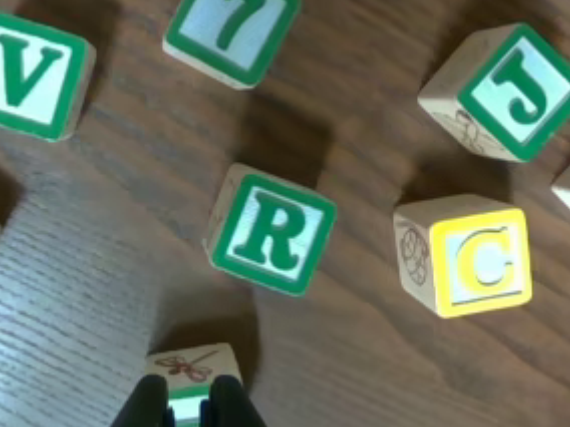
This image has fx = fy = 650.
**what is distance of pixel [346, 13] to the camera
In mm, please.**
215 millimetres

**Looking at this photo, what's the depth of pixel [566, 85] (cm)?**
20.2 centimetres

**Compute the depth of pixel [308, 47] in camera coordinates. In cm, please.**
21.5 centimetres

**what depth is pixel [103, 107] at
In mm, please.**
204 millimetres

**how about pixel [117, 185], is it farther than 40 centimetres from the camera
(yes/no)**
no

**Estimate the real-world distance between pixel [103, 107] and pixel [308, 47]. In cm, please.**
7.0 centimetres

